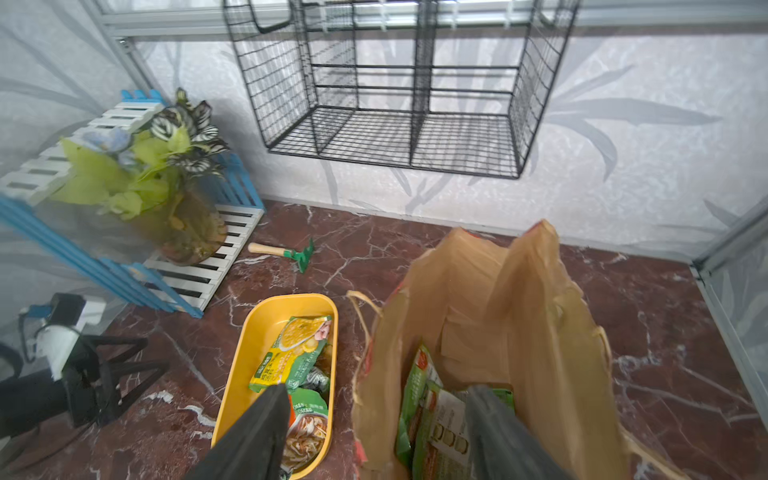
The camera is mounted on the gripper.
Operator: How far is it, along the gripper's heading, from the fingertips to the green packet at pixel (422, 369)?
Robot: 177 millimeters
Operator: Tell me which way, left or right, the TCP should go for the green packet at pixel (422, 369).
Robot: Right
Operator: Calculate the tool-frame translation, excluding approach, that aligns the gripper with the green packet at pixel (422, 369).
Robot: Right 58 millimeters and down 201 millimeters
